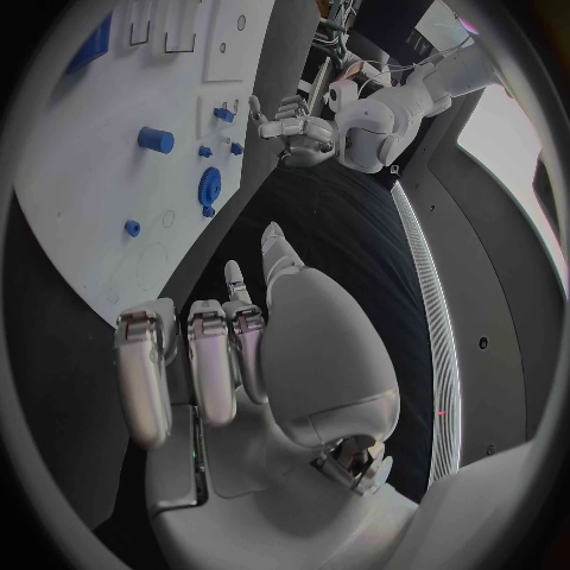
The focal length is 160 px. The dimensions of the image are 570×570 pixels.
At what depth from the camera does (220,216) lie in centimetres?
36.0

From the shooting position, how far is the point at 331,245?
102.8cm

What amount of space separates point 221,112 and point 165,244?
0.564 feet

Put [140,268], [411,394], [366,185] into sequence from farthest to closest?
[366,185] > [411,394] > [140,268]

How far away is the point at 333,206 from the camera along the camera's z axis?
1282mm

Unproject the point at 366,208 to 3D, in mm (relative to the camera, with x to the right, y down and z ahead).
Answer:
(956, -687, 1551)

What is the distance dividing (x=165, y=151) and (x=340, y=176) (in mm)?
2098

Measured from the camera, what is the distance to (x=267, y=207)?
1003 mm

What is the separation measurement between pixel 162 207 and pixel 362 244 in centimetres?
131.0

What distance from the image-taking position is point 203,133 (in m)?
0.167

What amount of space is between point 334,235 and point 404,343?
79.6cm

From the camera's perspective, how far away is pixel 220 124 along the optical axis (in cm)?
18.9

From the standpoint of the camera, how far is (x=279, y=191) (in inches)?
44.22

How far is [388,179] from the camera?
248.6 centimetres

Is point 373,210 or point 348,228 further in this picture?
point 373,210

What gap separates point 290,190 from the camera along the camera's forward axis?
1177mm

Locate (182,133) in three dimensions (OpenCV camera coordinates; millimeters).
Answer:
(-119, -148, 138)

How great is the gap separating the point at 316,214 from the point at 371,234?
1.937 ft

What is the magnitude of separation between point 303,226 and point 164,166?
0.951 metres

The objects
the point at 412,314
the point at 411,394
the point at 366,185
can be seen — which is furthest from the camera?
the point at 366,185

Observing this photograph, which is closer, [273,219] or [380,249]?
[273,219]

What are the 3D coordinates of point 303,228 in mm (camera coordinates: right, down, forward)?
(148, -296, 1009)

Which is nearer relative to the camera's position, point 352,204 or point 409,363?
point 409,363
